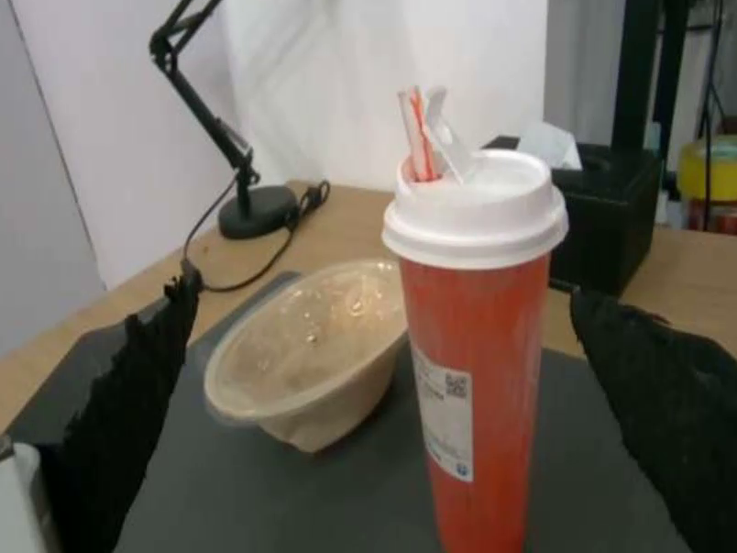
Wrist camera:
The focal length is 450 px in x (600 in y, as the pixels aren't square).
### From the camera's point of view, which is nearer: pixel (551, 154) or the cup located at (473, 372)? Tell me briefly.
The cup located at (473, 372) is nearer.

### Which is closer to the camera if you compare pixel (396, 141) and pixel (640, 407)? Tell me briefly.
Pixel (640, 407) is closer.

### How far does pixel (733, 458) lie from the point of view of this shot (m)? Tell me briefly.
0.081 metres or so.

### depth of pixel (299, 412)
(in m) Tell me briefly.
0.308 metres from the camera.

